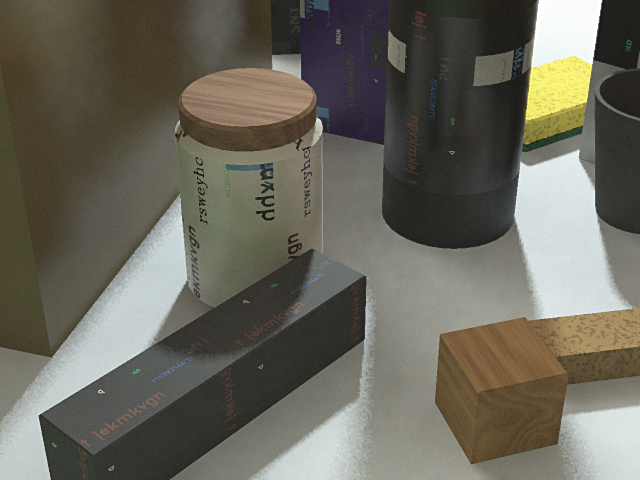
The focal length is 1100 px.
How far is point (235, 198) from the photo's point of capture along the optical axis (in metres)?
0.589

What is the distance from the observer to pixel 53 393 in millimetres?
585

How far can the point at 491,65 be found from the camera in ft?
2.068

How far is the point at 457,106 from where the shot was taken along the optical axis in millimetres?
643

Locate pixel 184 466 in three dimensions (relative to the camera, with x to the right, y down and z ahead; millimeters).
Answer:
(-66, 111, 537)

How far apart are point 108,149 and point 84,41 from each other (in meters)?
0.073

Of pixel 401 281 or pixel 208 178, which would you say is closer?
pixel 208 178

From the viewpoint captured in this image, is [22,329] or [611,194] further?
[611,194]

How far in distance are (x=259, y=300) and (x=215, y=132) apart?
9.1 centimetres

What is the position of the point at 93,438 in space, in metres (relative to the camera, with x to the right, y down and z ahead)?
(-0.101, 0.089, 0.492)

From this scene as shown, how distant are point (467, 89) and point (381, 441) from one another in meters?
0.213

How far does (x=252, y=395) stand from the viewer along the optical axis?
558mm

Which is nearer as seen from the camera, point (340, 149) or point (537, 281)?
point (537, 281)

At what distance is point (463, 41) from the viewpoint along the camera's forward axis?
0.620 m

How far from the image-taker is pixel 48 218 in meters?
0.580

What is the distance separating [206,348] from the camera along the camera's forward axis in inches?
21.44

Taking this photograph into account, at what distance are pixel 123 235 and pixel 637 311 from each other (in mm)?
307
